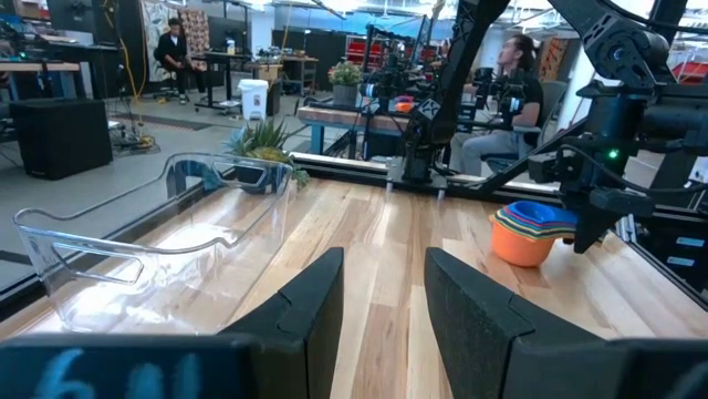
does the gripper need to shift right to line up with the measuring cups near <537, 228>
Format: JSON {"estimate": true}
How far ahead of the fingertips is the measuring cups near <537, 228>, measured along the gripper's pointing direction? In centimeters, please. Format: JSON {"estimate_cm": 34.5}
